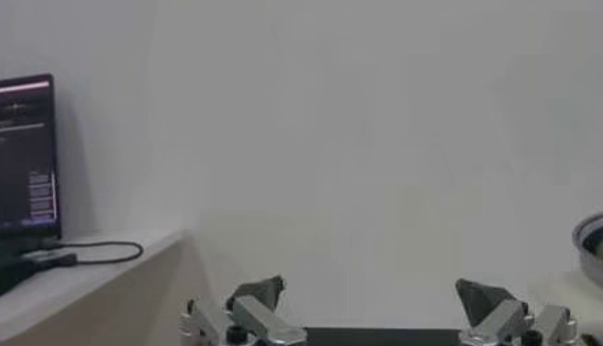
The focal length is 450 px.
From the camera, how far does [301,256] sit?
26.68 inches

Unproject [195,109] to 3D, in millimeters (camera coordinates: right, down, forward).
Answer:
(-155, -93, 690)

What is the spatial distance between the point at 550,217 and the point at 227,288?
491 mm

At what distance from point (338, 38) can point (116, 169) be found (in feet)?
1.28

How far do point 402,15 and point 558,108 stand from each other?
0.26 metres

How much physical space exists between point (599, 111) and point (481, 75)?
172 mm

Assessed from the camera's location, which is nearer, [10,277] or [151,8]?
[10,277]

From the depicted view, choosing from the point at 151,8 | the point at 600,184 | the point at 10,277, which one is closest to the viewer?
the point at 10,277

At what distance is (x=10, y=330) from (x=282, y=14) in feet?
1.62

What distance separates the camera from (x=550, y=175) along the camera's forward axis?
601 mm

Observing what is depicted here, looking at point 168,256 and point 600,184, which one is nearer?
point 600,184

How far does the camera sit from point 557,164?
1.962 feet

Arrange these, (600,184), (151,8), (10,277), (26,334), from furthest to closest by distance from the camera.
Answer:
1. (26,334)
2. (151,8)
3. (600,184)
4. (10,277)

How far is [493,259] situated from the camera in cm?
62.4

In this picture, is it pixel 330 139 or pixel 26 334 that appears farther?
pixel 26 334

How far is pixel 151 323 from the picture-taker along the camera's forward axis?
2.395ft

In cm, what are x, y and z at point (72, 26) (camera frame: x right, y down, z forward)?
(-33.9, -21.8, 71.6)

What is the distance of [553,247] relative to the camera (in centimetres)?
60.7

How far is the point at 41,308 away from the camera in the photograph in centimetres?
42.5

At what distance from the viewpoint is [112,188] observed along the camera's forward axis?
2.371 ft

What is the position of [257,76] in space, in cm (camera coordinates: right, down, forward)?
(-6.1, -13.9, 67.0)

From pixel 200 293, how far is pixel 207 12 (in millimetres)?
421

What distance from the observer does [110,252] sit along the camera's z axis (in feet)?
1.86
